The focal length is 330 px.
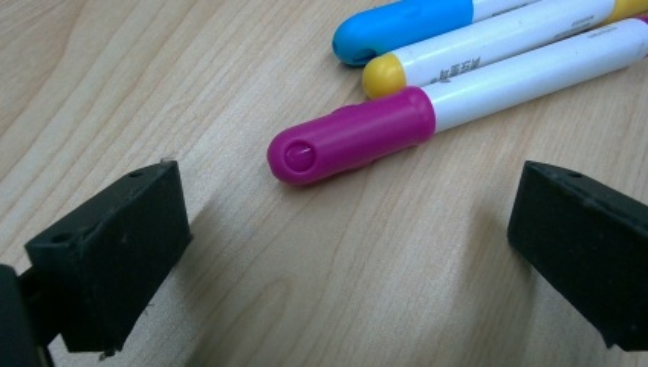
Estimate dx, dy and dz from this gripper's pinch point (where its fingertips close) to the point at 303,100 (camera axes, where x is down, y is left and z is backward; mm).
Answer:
(-30, 17, -1)

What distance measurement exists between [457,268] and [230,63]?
10.0 centimetres

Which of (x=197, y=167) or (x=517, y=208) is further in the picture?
(x=197, y=167)

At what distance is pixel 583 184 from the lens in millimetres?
66

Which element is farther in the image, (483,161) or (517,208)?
(483,161)

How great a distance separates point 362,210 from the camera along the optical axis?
0.10 m

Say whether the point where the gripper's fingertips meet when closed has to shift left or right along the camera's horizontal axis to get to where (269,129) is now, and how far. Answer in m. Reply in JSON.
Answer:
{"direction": "left", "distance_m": 0.028}

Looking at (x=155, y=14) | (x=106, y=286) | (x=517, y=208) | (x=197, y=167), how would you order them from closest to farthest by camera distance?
(x=106, y=286)
(x=517, y=208)
(x=197, y=167)
(x=155, y=14)

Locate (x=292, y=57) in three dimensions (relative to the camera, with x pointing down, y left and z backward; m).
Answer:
(-0.046, 0.011, -0.119)

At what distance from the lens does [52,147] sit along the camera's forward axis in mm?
105

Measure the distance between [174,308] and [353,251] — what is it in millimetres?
50

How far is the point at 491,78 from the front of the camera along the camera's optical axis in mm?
98

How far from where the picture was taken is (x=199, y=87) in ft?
0.37

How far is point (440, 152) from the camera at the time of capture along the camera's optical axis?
0.10 metres

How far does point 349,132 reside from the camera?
8.9 cm

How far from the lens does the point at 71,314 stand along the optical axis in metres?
0.05

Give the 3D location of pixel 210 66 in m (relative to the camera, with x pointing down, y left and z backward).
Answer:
(-0.042, 0.041, -0.117)

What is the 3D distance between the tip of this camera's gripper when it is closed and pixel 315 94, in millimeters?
35

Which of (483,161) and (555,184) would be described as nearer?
(555,184)

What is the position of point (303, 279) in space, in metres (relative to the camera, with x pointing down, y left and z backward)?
(0.026, 0.006, -0.090)

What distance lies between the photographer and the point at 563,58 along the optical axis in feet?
0.34

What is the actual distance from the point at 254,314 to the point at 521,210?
7.1cm

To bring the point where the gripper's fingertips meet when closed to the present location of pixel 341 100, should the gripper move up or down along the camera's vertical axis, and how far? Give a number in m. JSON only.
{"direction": "up", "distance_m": 0.030}

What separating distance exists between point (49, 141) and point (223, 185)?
2.35 inches

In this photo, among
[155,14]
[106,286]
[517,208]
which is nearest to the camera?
[106,286]

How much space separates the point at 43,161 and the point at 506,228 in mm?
142

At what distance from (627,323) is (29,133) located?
0.526ft
